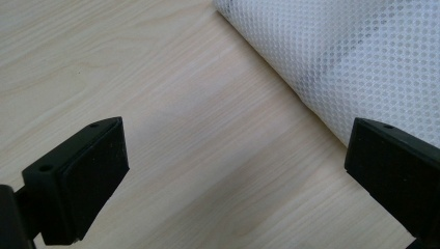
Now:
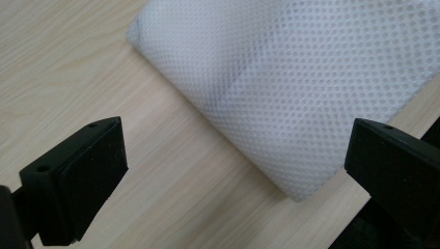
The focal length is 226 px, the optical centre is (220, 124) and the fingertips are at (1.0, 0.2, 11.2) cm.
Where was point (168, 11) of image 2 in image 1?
out of view
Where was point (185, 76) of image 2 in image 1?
[281, 46]
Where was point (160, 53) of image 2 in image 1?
[254, 19]
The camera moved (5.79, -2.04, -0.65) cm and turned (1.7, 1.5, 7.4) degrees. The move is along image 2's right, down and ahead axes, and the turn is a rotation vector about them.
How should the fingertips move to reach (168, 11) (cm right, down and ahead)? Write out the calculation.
In image 1: out of view, so can't triangulate
Estimated depth ≈ 19.1 cm
Right of the camera = (x - centre x) · depth / focal length = (168 - 220) · 19.1 / 226 = -4.4 cm
Down from the camera = (y - centre y) · depth / focal length = (11 - 124) · 19.1 / 226 = -9.6 cm
Offset = (right, down, depth) - fingertips = (-4.4, -9.6, 19.1) - (1.0, 0.2, 11.2) = (-5.4, -9.8, 7.9) cm
Between the fingers? no
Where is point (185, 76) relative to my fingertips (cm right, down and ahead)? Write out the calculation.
In image 1: (281, 46)
Lens distortion: small
With the camera's turn undone = (281, 46) rotated by (-1.7, -1.5, -7.4) degrees = (264, 47)
Disparity in x = 264 - 185 = 79 px
Pixels from centre = 264 - 220 = 44 px
Depth = (focal length · move right - pixels from centre · move ahead) / disparity = (226 · 5.79 - 44 · (-0.65)) / 79 = (1308.54 - (-28.6)) / 79 = 1337.14 / 79 = 16.9 cm
Right of the camera = (x - centre x) · depth / focal length = (185 - 220) · 16.9 / 226 = -2.6 cm
Down from the camera = (y - centre y) · depth / focal length = (76 - 124) · 16.9 / 226 = -3.6 cm
Offset = (right, down, depth) - fingertips = (-2.6, -3.6, 16.9) - (1.0, 0.2, 11.2) = (-3.6, -3.8, 5.7) cm
Between the fingers? no
